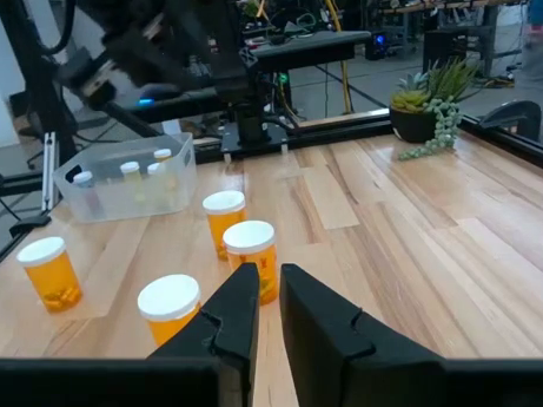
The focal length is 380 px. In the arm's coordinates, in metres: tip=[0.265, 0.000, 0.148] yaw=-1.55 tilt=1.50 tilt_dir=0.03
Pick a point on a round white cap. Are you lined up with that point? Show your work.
Round white cap: at (46, 249)
Where the gripper would land if it went straight down: below the picture
Offset right in the picture ≈ -0.220 m
Offset up in the picture ≈ 0.238 m
Picture right, in the arm's axes = (cos(yaw), sin(yaw)) = (cos(-1.55), sin(-1.55)) = (0.021, -1.000)
Picture up, in the arm's axes = (-sin(yaw), cos(yaw)) = (1.000, 0.021)
Move = offset right × picture right + offset up × picture up = -0.220 × (0.021, -1.000) + 0.238 × (1.000, 0.021) = (0.233, 0.225) m
Target = tip + move = (0.265, 0.000) + (0.233, 0.225) = (0.498, 0.225) m
Distance to move = √(0.233² + 0.225²) = 0.324 m
Lined up (within 0.02 m)? 0.324 ≥ 0.02, so no
